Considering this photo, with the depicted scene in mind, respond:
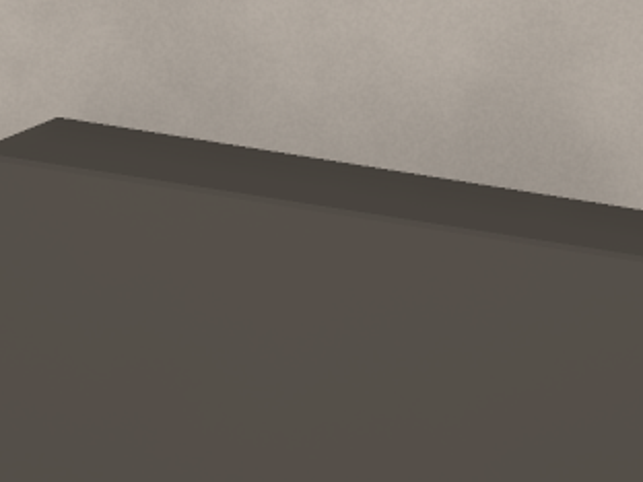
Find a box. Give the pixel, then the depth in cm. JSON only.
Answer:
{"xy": [310, 421], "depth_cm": 19.6}

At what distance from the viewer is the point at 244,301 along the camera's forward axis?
0.19 m

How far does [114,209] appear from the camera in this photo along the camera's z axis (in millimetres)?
191

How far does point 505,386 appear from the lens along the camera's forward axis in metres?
0.20

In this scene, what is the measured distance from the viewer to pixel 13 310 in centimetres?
19.3

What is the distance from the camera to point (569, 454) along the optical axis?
197 millimetres

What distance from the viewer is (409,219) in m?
0.19
